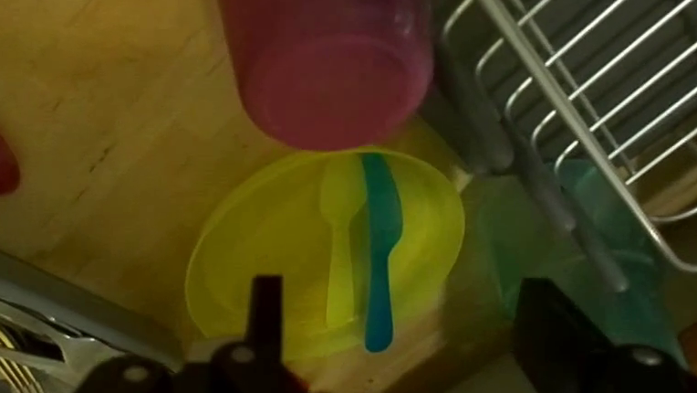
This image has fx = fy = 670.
- distance camera point (x=80, y=360)
Answer in centimetres. Just the number.
= 36.8
- What's the z-distance of point (x=390, y=325) from the camera? Answer in centimetres. Just the number.
= 47.7
- Depth to point (x=15, y=270), please. Answer in centimetres. Just the number.
= 33.8
- farther from camera: point (x=448, y=125) or point (x=233, y=172)?
= point (x=233, y=172)
- What's the depth to point (x=322, y=309)? Answer in centimetres. Just the number.
= 47.3
- How far away from the viewer does point (x=242, y=332) sit? Answer in centimetres. Just the number.
= 45.4
- Please determine how far apart point (x=80, y=360) and point (x=448, y=125) are. Answer in centimetres. Just the number.
= 25.5
- what is distance between point (x=322, y=309) and point (x=233, y=172)
Answer in centimetres. Just the number.
= 14.4
